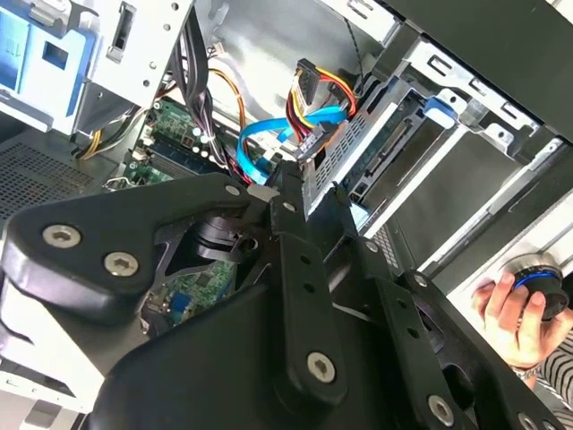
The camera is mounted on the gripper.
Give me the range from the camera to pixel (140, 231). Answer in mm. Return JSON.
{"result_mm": 77}
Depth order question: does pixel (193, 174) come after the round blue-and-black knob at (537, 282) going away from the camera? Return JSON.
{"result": false}
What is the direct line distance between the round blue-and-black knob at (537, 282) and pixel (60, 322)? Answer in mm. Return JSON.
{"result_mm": 484}
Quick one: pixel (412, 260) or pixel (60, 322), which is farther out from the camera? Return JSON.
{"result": "pixel (412, 260)"}
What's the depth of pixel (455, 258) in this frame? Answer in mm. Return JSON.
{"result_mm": 220}
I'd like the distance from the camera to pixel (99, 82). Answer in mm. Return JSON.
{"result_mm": 183}
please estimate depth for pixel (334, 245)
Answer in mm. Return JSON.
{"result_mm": 126}
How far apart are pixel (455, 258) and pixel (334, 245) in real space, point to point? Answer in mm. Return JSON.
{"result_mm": 130}
